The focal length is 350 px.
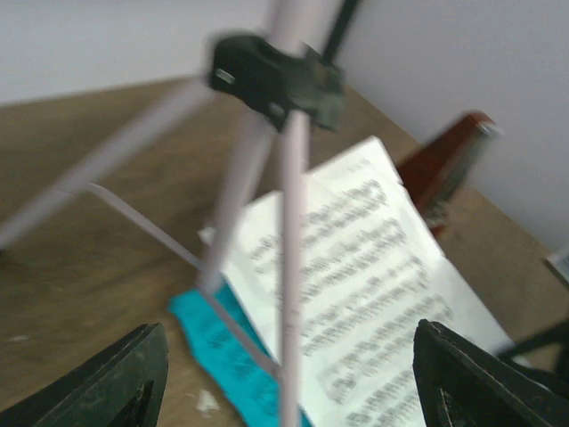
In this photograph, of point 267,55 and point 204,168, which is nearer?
point 267,55

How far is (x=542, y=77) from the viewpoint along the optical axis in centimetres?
57.7

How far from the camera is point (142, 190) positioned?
428mm

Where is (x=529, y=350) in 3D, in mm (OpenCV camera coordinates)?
(221, 123, 307)

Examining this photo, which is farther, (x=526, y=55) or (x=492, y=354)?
(x=526, y=55)

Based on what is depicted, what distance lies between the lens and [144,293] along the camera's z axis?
13.74 inches

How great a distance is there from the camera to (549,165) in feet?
2.005

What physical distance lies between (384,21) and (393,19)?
0.021m

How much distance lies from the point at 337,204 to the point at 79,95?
1.340 ft

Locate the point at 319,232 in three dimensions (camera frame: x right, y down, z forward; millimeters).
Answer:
(35, 19, 350)

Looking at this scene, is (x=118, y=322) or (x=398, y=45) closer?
(x=118, y=322)

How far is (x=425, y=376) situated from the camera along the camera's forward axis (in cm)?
8.6

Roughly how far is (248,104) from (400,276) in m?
0.262

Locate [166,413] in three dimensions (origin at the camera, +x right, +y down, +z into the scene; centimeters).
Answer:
(-9.9, 16.8, 29.0)

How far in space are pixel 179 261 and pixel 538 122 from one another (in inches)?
25.14

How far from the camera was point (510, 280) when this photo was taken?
53.4 cm

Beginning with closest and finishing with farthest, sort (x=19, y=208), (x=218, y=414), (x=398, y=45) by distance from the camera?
(x=218, y=414), (x=19, y=208), (x=398, y=45)

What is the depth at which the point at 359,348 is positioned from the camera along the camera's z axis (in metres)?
0.343

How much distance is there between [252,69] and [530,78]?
2.084 feet

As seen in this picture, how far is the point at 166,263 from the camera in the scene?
377 millimetres

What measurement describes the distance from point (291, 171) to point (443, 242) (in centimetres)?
45.0

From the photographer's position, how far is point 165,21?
1.706ft

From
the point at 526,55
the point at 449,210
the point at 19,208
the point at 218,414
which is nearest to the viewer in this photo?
the point at 218,414
